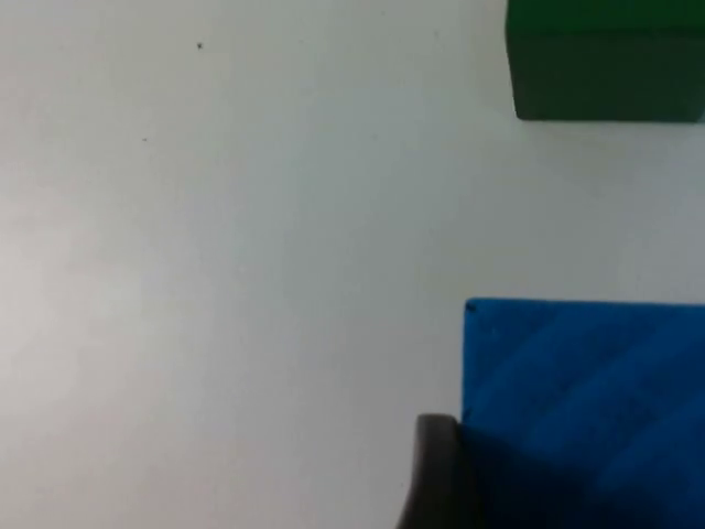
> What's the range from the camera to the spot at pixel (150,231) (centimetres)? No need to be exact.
Approximately 24cm.
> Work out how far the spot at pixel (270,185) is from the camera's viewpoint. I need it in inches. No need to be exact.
The depth is 9in.
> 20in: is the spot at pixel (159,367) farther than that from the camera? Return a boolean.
false
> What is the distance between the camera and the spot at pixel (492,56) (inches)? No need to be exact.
Roughly 8in.
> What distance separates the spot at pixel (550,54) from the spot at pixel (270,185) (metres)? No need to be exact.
Roughly 0.10m.
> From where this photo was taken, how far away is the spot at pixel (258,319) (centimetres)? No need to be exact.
The depth is 22cm.
